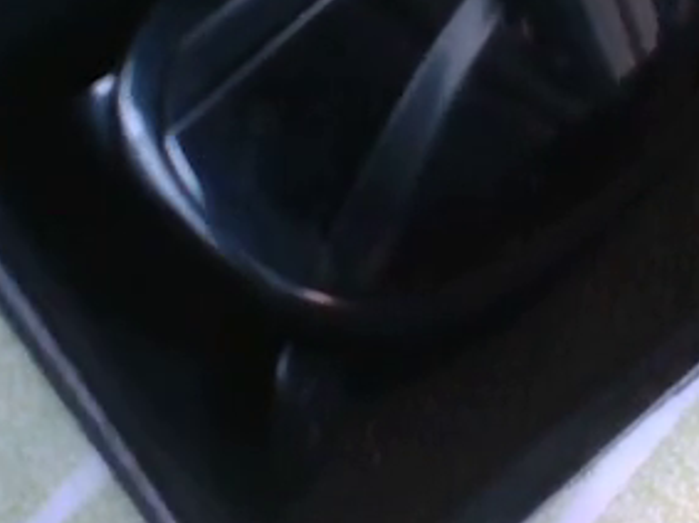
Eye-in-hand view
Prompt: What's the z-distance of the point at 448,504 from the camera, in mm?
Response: 116 millimetres

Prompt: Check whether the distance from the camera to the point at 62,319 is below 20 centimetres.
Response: yes

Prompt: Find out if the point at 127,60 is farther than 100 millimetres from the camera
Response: yes

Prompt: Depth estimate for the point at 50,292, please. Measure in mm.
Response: 120 millimetres

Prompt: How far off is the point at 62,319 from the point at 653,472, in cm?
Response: 6.6 centimetres

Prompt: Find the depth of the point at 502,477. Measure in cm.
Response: 11.6 centimetres

